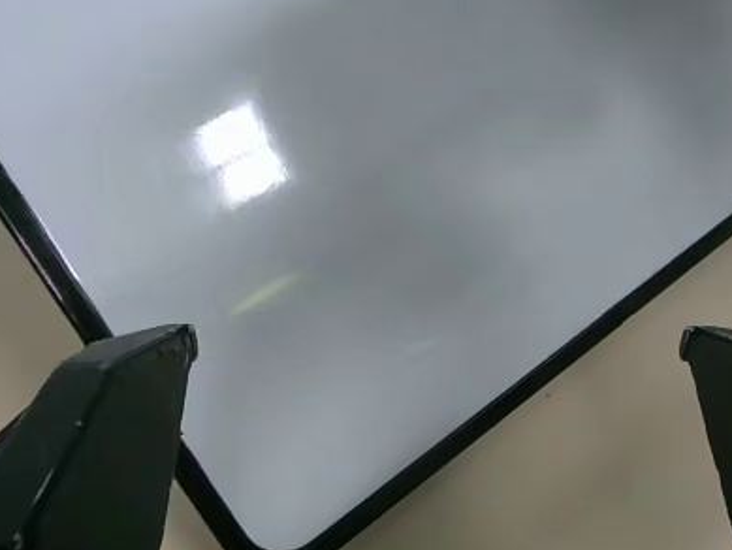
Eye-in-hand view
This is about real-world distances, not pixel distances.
The segment joining point 300,198 and point 550,189 has a length of 6 centimetres.
A string stretched from point 238,4 to point 431,458 would measure 10 centimetres.
The actual distance between point 59,127 and point 488,202 is close to 9 centimetres.
The camera sees point 431,458 at a depth of 15 centimetres.
The camera's distance to point 550,189 comes out to 17 centimetres.
The distance from the camera to point 300,198 is 15 centimetres.
The estimated depth of point 488,202 from the camera is 16 centimetres.
The camera is separated from point 238,4 by 15 centimetres.
